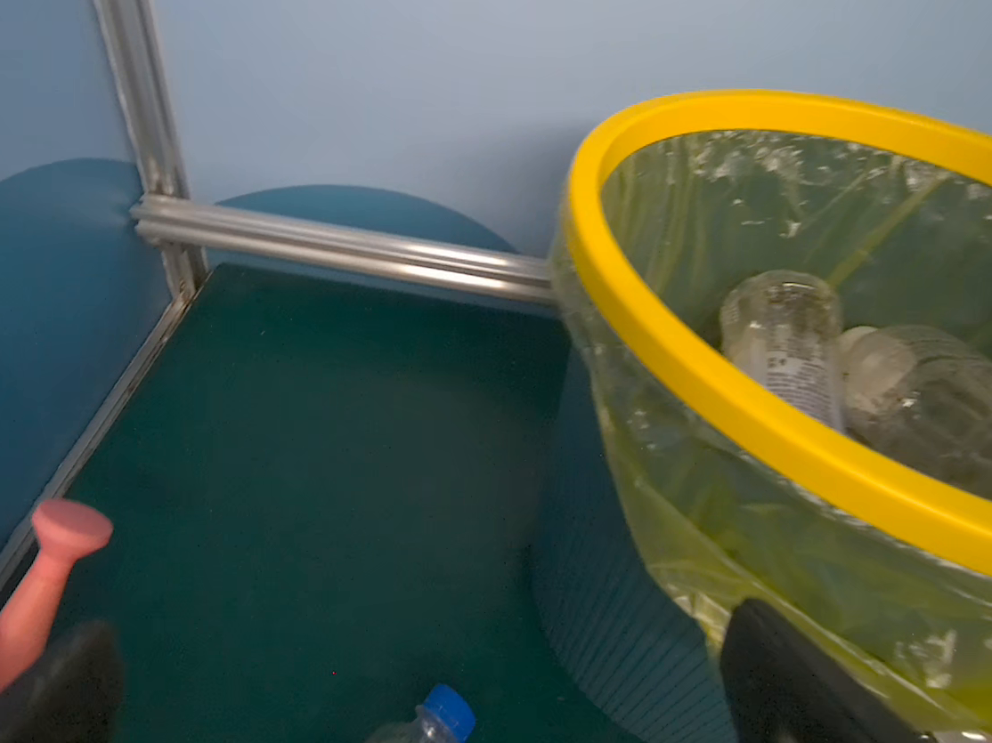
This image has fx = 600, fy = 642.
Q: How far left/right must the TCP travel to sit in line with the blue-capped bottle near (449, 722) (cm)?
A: Maybe 2.4 centimetres right.
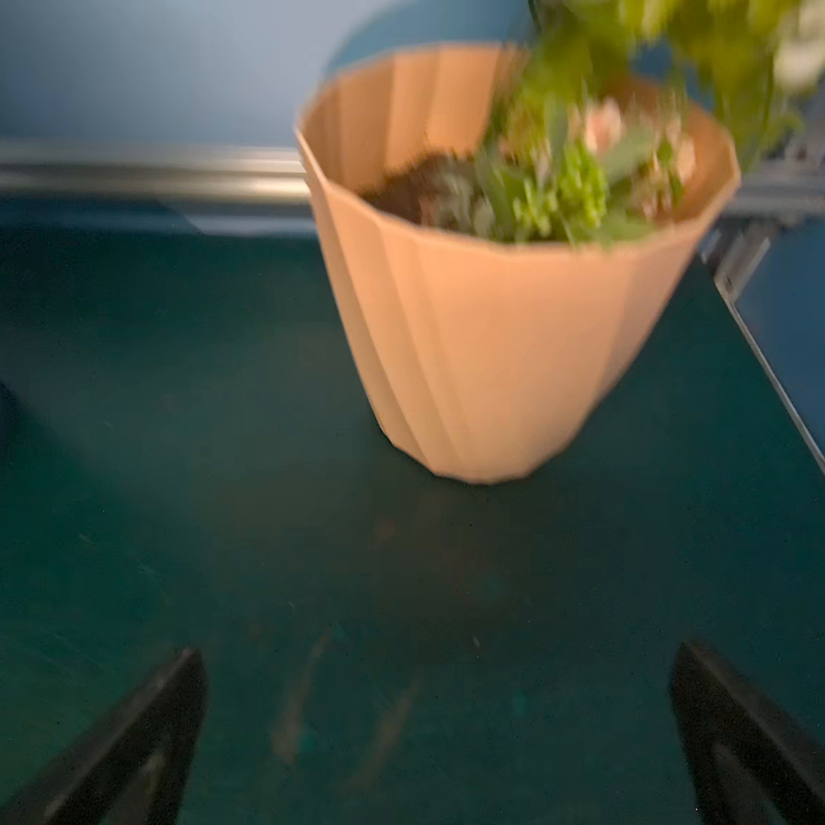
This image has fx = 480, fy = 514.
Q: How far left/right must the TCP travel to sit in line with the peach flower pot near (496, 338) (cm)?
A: Maybe 3.2 centimetres right.
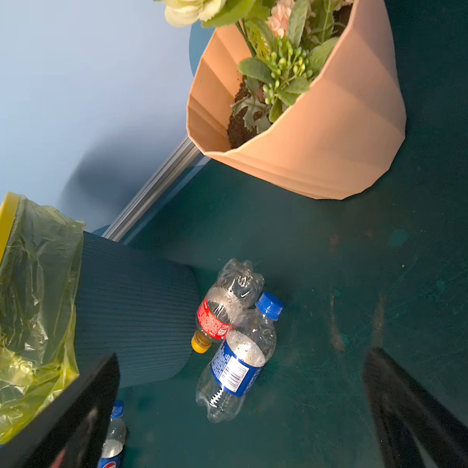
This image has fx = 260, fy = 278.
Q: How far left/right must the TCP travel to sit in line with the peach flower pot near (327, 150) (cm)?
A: Maybe 8.3 centimetres right.
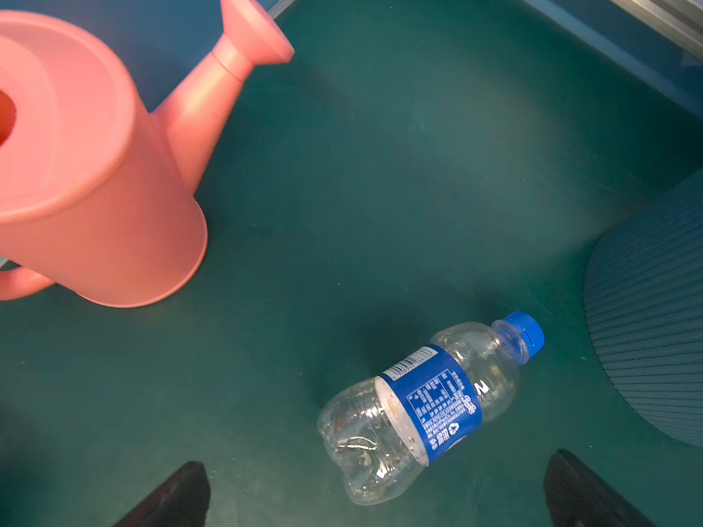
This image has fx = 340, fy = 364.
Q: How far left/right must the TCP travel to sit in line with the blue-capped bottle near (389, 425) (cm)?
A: Maybe 1.1 centimetres right.
